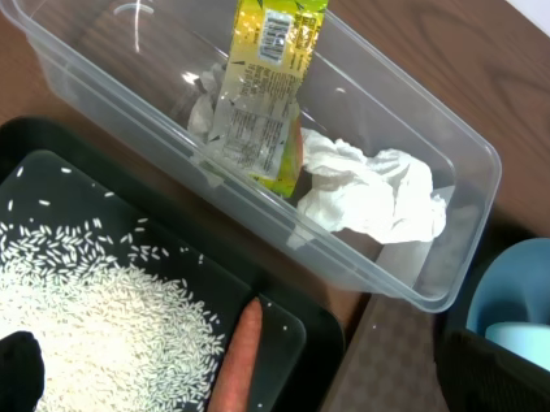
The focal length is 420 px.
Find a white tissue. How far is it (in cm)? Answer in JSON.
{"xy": [368, 196], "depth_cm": 30.5}
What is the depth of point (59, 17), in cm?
27.3
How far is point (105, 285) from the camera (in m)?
0.29
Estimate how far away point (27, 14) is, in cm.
22.9
